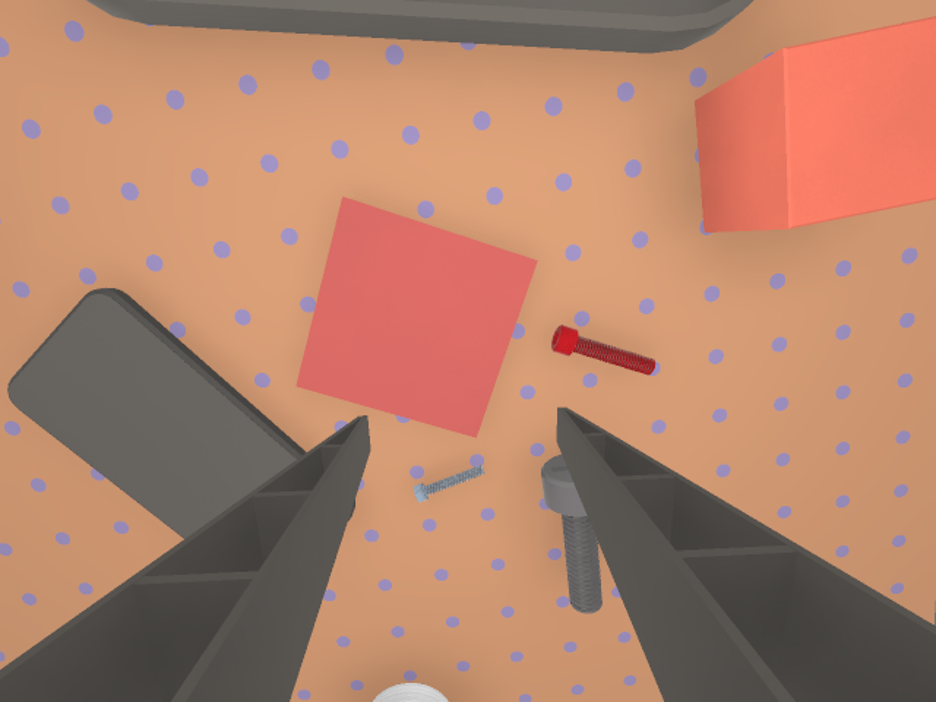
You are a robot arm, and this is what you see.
Query: How far must the end effector travel sideways and vertically to aim directly at the tile near (413,318), in millimetres? Answer in JSON. Positive means left and up.
Result: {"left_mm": 21, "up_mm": 35}
Query: Give the sideways, vertical and forward/back distances from the fingertips to the bolt near (445,483). (in millimetres) Answer in JSON. Positive means left and up and forward.
Result: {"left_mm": 8, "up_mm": -44, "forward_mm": 35}
Query: What forward distance along the gripper's axis separates the fingertips from the point at (718,95), in millimetres? Answer in JSON.
Result: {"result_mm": 26}
Query: pointing line of jaws within 40 millimeters of the bolt near (598,351)
Answer in JSON.
Result: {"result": false}
Query: Please report the distance between the fingertips and the phone. (in millimetres) Answer in JSON.
Result: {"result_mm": 142}
